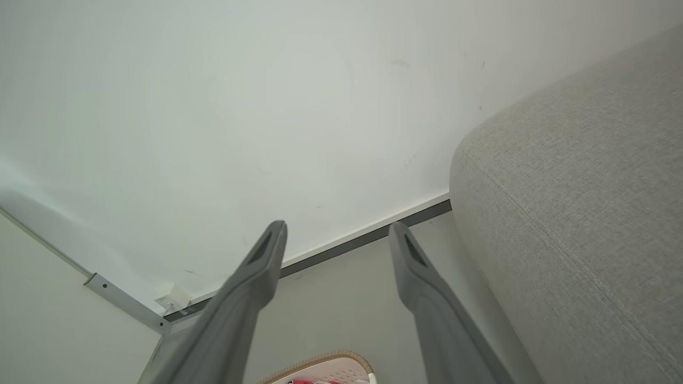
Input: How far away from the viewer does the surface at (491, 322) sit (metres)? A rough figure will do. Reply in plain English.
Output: Maybe 0.50 m.
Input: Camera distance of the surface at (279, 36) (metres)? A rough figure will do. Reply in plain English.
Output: Estimated at 0.52 m.
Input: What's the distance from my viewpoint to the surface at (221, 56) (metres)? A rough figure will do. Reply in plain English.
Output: That's 0.55 m.
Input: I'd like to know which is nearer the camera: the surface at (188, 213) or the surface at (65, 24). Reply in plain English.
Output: It looks like the surface at (65, 24) is nearer.
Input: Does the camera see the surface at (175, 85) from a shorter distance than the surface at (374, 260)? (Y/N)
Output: Y.
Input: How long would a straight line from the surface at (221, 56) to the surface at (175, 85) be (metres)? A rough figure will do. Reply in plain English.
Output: It's about 0.13 m.
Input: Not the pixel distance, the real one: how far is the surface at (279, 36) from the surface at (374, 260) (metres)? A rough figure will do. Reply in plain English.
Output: Approximately 0.61 m.
